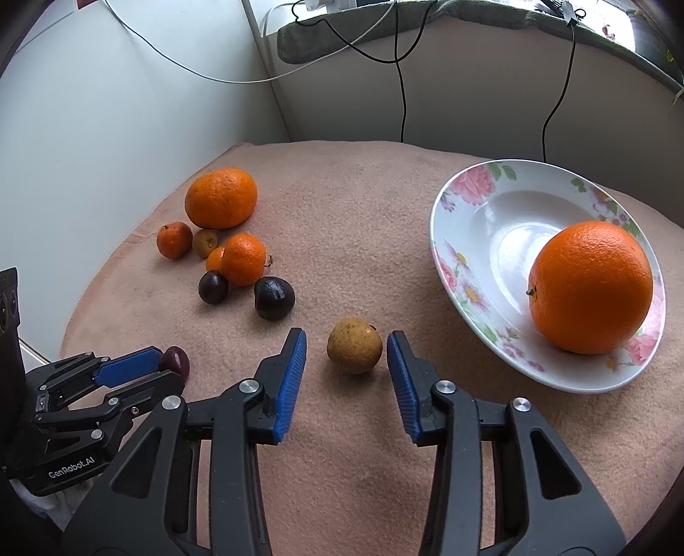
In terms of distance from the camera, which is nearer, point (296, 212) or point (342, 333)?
point (342, 333)

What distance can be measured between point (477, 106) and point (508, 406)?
15.30 inches

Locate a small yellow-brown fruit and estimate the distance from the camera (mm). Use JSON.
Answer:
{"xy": [354, 345], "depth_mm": 115}

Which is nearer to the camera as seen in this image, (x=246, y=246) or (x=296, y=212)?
(x=246, y=246)

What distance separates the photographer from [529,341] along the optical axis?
99 millimetres

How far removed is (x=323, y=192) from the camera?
0.237 metres

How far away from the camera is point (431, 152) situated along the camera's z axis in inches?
10.01

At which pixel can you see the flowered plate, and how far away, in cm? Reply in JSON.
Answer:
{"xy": [470, 240], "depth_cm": 14.7}

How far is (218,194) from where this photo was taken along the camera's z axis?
0.202 meters

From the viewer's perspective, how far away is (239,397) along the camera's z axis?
0.228 ft

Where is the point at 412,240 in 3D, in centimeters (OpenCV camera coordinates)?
(4.7, -2.0, 17.7)

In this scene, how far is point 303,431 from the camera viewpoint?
11.1 cm

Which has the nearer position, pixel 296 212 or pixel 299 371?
pixel 299 371

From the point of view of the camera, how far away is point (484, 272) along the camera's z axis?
0.446 feet

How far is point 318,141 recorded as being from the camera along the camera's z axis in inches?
12.75

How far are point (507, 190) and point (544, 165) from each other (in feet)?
0.160

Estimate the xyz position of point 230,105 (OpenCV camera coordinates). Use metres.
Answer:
(-0.200, -0.289, 0.366)

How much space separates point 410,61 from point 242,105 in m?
0.300

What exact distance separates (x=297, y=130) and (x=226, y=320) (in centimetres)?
46.3
